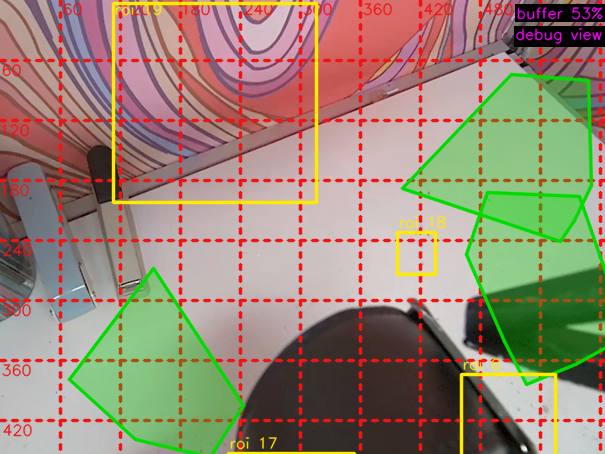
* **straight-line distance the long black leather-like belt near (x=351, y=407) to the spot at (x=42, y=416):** 40.9 centimetres
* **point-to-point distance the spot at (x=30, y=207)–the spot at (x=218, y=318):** 20.8 centimetres
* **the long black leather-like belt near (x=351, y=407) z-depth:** 8.0 centimetres
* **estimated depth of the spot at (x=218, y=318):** 46.4 centimetres
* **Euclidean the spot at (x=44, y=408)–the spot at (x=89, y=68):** 29.5 centimetres
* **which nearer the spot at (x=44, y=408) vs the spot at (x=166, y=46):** The spot at (x=44, y=408)
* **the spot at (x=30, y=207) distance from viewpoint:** 42.2 centimetres
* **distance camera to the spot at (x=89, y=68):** 42.7 centimetres
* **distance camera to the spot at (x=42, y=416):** 38.7 centimetres
